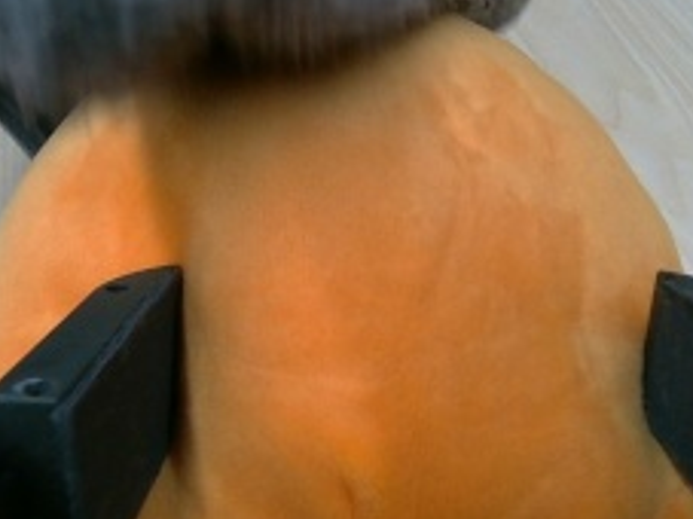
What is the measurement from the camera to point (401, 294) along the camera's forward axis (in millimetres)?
92

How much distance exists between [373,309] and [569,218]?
0.03m

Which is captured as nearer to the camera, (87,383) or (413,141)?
(87,383)

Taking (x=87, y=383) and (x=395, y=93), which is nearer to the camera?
(x=87, y=383)

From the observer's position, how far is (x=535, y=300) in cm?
9.5

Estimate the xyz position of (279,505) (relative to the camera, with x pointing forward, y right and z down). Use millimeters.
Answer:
(85, -9, 32)

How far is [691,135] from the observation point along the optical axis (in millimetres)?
231

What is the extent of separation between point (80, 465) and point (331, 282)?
0.134ft

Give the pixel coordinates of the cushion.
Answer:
[358, 352]

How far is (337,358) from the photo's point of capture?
0.09 m

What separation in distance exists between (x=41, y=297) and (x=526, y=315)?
0.230 ft

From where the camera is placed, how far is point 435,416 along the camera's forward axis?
0.290 feet

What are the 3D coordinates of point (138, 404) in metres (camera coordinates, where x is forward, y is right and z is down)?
(0.079, -0.025, 0.017)

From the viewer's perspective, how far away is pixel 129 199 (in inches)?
3.94

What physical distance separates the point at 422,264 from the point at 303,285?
0.056 ft

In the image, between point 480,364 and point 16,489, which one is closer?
point 16,489

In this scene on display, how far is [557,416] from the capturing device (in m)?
0.09

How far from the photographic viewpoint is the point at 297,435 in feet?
0.29
